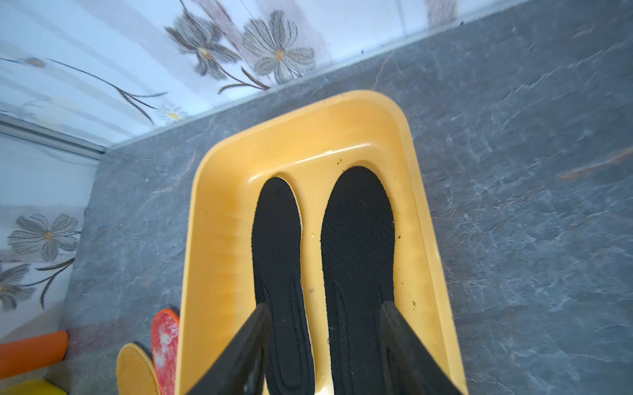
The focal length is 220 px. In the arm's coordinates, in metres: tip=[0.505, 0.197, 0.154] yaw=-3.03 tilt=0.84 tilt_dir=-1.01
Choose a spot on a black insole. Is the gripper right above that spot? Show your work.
Black insole: pixel (275, 242)
Where the gripper would land: (383, 287)
Gap right in the image ≈ -0.125 m
Gap up in the image ≈ 0.041 m
Image right, in the arm's axes = (cos(yaw), sin(yaw)) = (cos(-3.03), sin(-3.03)) = (-0.994, -0.111)
Image up, in the arm's axes = (-sin(yaw), cos(yaw)) = (0.111, -0.994)
Move = gap right * image right + gap up * image up = -0.125 * (-0.994, -0.111) + 0.041 * (0.111, -0.994) = (0.129, -0.027) m
Goal = tip + move = (0.505, 0.197) + (0.129, -0.027) = (0.634, 0.170) m
Distance to move = sqrt(0.129^2 + (-0.027)^2) = 0.132 m
Lined up (within 0.02 m)? 0.132 >= 0.02, so no
